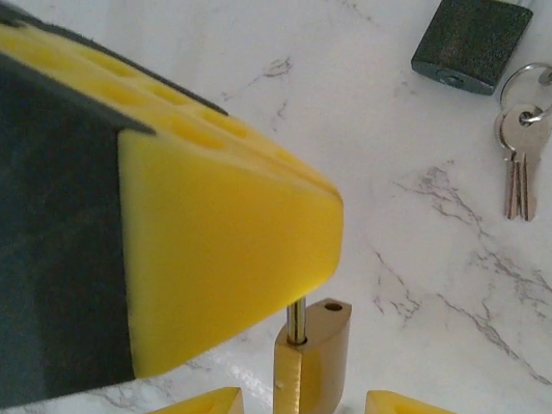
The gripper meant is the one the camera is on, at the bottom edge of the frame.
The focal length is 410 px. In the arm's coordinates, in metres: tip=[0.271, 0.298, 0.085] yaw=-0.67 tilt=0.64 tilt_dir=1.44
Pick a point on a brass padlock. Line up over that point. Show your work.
Brass padlock: at (312, 342)
Going straight down, the gripper lands at: (319, 399)
Offset right in the image ≈ 0.001 m
Offset up in the image ≈ 0.015 m
Image right, in the arm's axes = (cos(yaw), sin(yaw)) = (cos(-0.67), sin(-0.67)) = (0.784, -0.621)
Image up, in the arm's axes = (-sin(yaw), cos(yaw)) = (0.621, 0.784)
Move = offset right × image right + offset up × image up = 0.001 × (0.784, -0.621) + 0.015 × (0.621, 0.784) = (0.010, 0.011) m
New position = tip + move = (0.271, 0.298) + (0.010, 0.011) = (0.281, 0.309) m
Length of the move = √(0.010² + 0.011²) = 0.015 m
Lined up to begin with (within 0.02 m)? 0.015 < 0.02, so yes
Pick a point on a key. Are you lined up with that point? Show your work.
Key: at (524, 139)
Going straight down, the gripper lands at: (319, 399)
Offset right in the image ≈ 0.056 m
Offset up in the image ≈ 0.080 m
Image right, in the arm's axes = (cos(yaw), sin(yaw)) = (cos(-0.67), sin(-0.67)) = (0.784, -0.621)
Image up, in the arm's axes = (-sin(yaw), cos(yaw)) = (0.621, 0.784)
Move = offset right × image right + offset up × image up = 0.056 × (0.784, -0.621) + 0.080 × (0.621, 0.784) = (0.094, 0.028) m
New position = tip + move = (0.271, 0.298) + (0.094, 0.028) = (0.365, 0.326) m
Length of the move = √(0.094² + 0.028²) = 0.098 m
Lined up (within 0.02 m)? 0.098 ≥ 0.02, so no
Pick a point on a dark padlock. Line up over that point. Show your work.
Dark padlock: at (469, 44)
Going straight down, the gripper lands at: (319, 399)
Offset right in the image ≈ 0.040 m
Offset up in the image ≈ 0.114 m
Image right, in the arm's axes = (cos(yaw), sin(yaw)) = (cos(-0.67), sin(-0.67)) = (0.784, -0.621)
Image up, in the arm's axes = (-sin(yaw), cos(yaw)) = (0.621, 0.784)
Move = offset right × image right + offset up × image up = 0.040 × (0.784, -0.621) + 0.114 × (0.621, 0.784) = (0.102, 0.065) m
New position = tip + move = (0.271, 0.298) + (0.102, 0.065) = (0.373, 0.363) m
Length of the move = √(0.102² + 0.065²) = 0.121 m
Lined up to begin with (within 0.02 m)? 0.121 ≥ 0.02, so no
